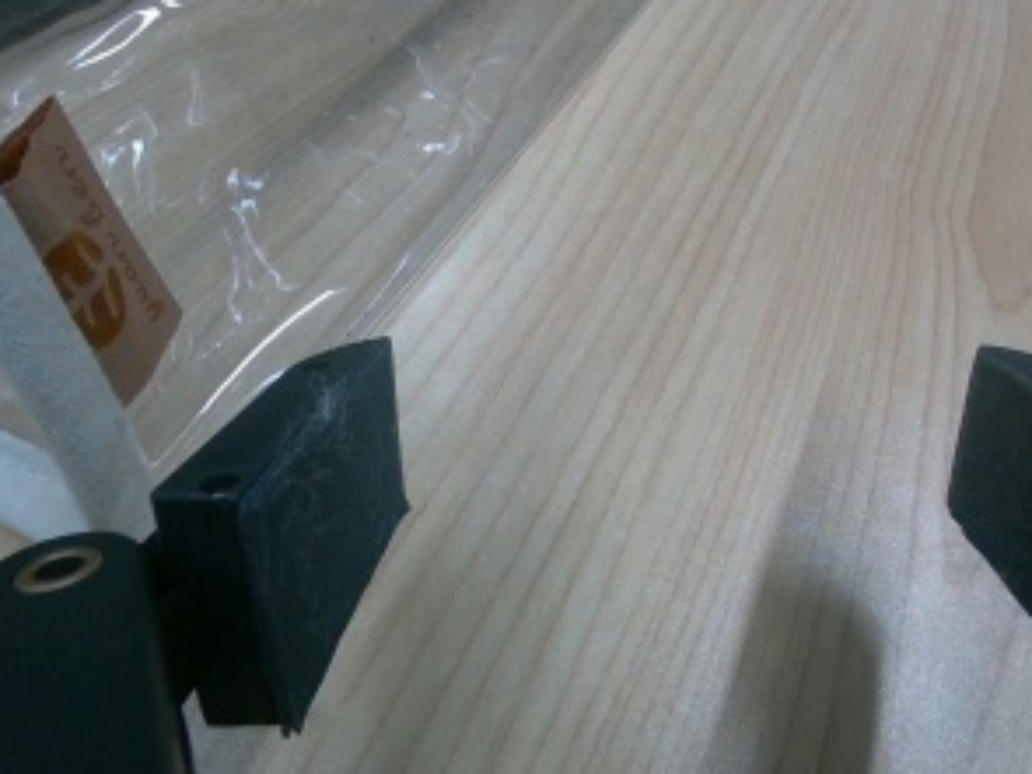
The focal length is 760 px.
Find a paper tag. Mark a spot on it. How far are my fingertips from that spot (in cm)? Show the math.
Where the fingertips would meet: pixel (677, 408), depth ≈ 11.2 cm
Paper tag: pixel (110, 285), depth ≈ 8.6 cm
Forward = object depth - fingertip depth = 8.6 - 11.2 = -2.6 cm
Right of the fingertips ≈ -6.7 cm
Down from the fingertips ≈ -1.6 cm
Distance = sqrt(forward^2 + right^2 + down^2) = sqrt((-2.6)^2 + (-6.7)^2 + (-1.6)^2) = 7.4 cm
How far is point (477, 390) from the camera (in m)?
0.128
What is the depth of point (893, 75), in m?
0.192
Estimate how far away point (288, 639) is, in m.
0.067
